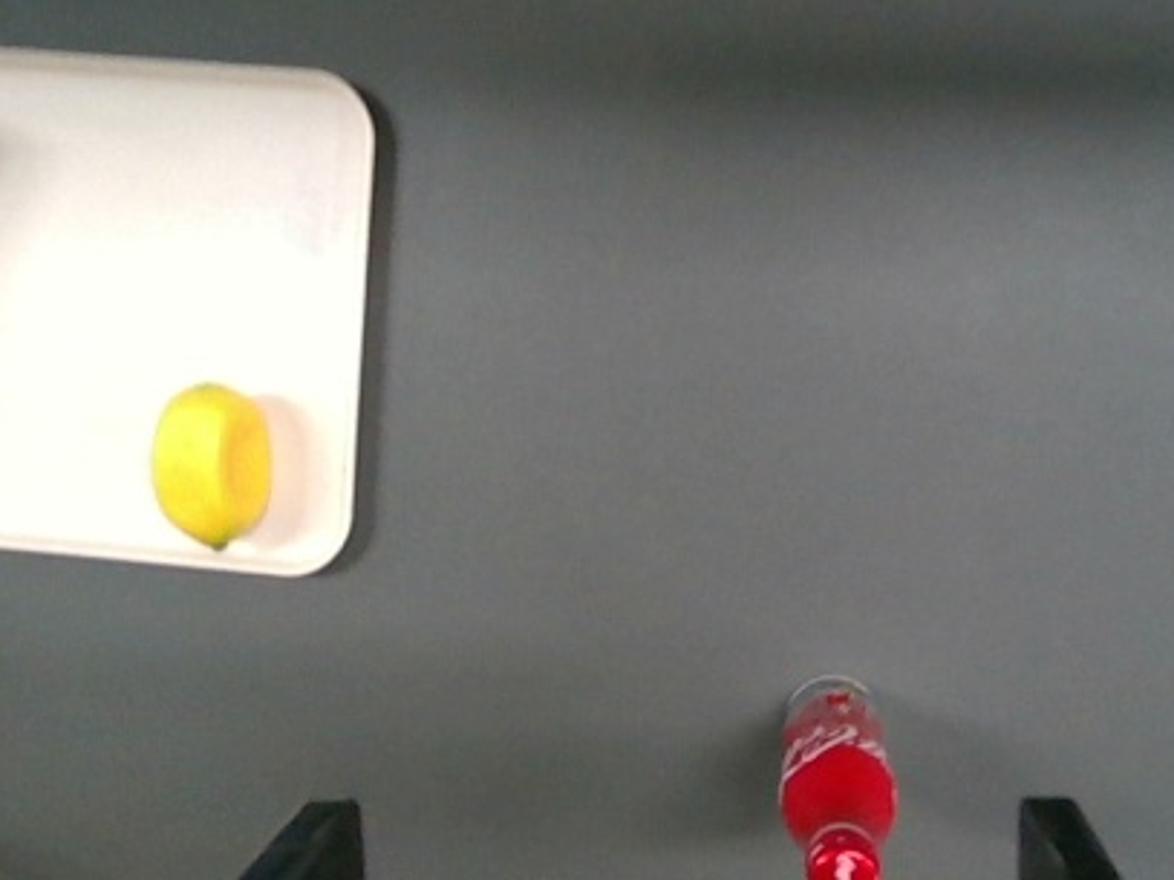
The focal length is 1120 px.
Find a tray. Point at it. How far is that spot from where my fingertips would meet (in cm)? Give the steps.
Where the fingertips would meet: pixel (678, 819), depth ≈ 15.5 cm
Tray: pixel (116, 232), depth ≈ 59.7 cm
Ahead = object depth - fingertip depth = 59.7 - 15.5 = 44.2 cm
Right of the fingertips ≈ -33.2 cm
Down from the fingertips ≈ -16.4 cm
Straight-line distance = √(ahead² + right² + down²) = √(44.2² + (-33.2)² + (-16.4)²) = 57.7 cm
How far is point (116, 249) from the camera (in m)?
0.597
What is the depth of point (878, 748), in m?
0.493
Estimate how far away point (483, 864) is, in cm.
60.4
